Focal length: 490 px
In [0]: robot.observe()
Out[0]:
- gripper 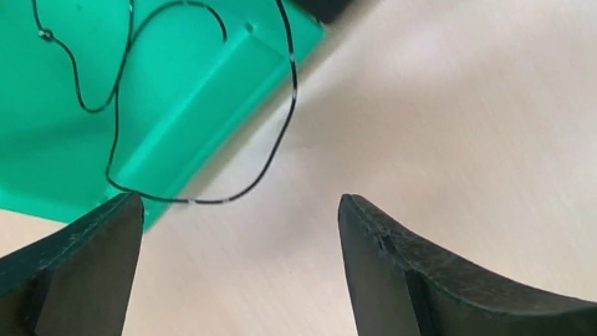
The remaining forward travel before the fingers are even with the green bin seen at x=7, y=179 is 2.3 cm.
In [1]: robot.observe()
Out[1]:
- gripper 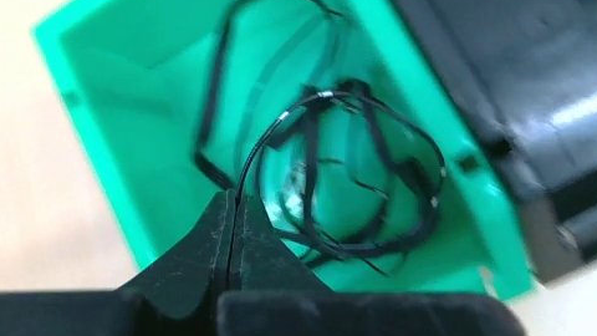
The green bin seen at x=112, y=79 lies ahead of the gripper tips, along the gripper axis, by 7.4 cm.
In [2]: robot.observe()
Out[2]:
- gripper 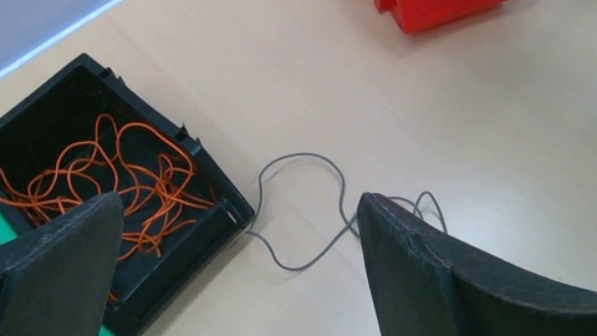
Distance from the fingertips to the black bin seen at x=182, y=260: 18.9 cm.
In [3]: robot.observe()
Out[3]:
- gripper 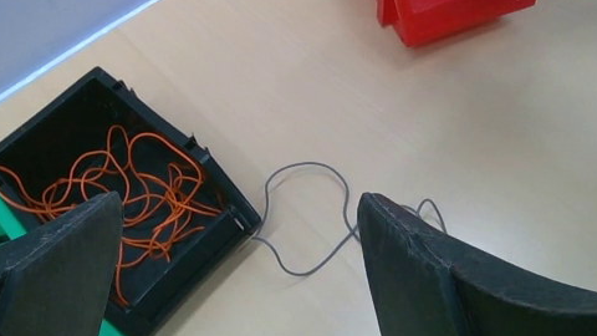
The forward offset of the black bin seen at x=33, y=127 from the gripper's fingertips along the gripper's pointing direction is 16.5 cm.
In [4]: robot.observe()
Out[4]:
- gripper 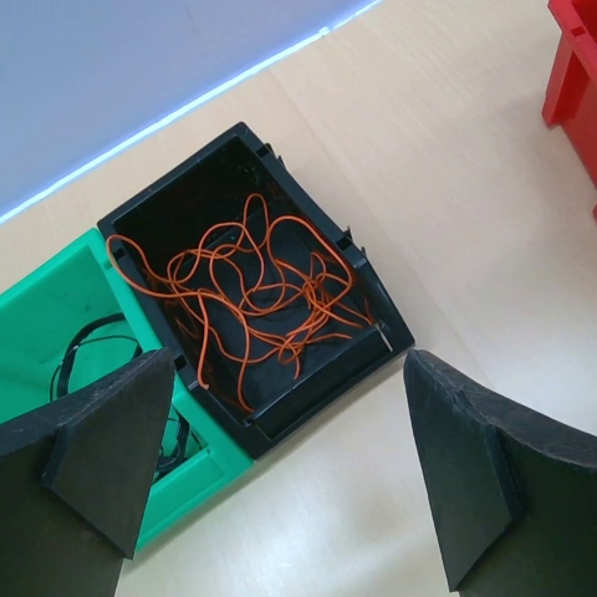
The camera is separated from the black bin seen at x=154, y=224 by 33.3 cm.
